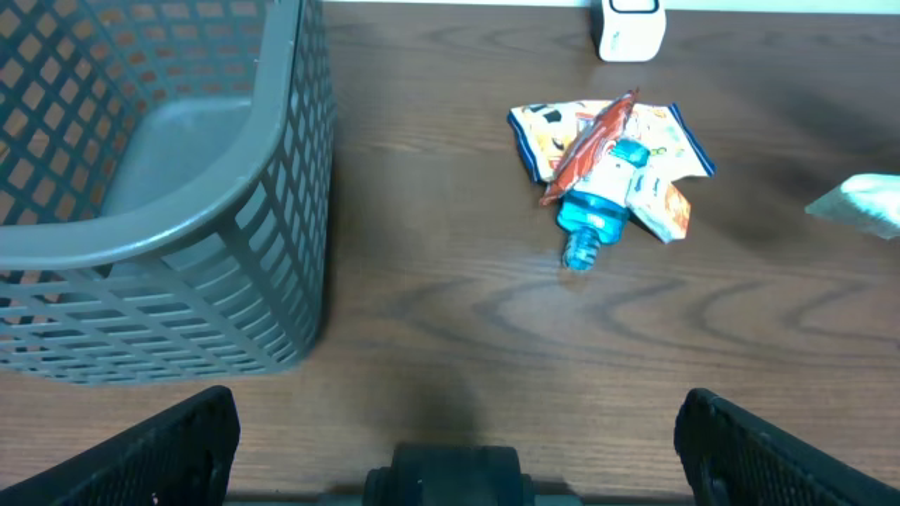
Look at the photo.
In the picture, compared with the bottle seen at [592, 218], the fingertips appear lower.
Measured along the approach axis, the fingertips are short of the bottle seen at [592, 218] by 37.0 cm.
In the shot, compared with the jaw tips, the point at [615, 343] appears higher.
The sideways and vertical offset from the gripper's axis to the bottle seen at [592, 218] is 14.4 cm to the right and 10.3 cm down.
